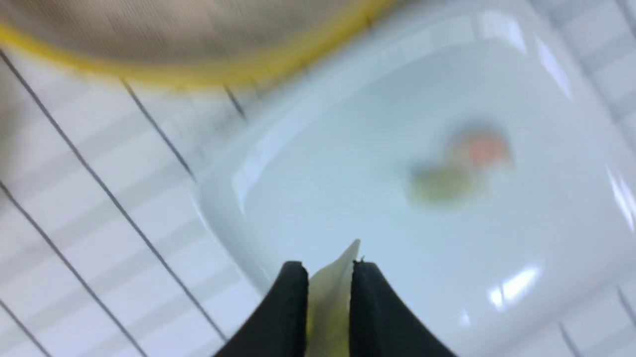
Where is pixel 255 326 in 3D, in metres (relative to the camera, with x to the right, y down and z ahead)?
(-0.012, 0.027, 0.084)

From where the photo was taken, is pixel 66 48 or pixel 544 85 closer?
pixel 66 48

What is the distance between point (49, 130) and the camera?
0.260 metres

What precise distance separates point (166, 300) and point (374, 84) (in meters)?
0.183

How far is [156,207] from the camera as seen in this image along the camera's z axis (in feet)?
0.886

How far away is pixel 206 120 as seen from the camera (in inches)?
10.47

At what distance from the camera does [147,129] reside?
10.40 inches

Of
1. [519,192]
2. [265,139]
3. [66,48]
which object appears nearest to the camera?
[66,48]

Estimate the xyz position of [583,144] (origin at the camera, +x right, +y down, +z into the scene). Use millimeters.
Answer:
(165, -25, 282)

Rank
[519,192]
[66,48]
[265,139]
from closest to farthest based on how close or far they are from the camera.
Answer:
[66,48]
[265,139]
[519,192]

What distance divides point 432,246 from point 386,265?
3.1 centimetres

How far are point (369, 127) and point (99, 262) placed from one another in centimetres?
18.2

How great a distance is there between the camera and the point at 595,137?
0.921 ft

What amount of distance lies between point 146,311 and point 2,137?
13.1 centimetres

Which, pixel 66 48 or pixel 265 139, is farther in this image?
pixel 265 139

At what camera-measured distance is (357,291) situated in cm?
10.0

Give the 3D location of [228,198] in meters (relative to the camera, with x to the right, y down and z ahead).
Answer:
(-0.053, 0.008, 0.259)

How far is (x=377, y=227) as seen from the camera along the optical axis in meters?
0.279

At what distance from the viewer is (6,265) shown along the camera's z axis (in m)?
0.267

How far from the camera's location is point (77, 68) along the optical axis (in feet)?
0.669

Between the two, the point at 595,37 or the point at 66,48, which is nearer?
the point at 66,48

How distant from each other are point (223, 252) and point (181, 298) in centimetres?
3.9

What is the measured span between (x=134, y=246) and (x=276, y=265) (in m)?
0.086
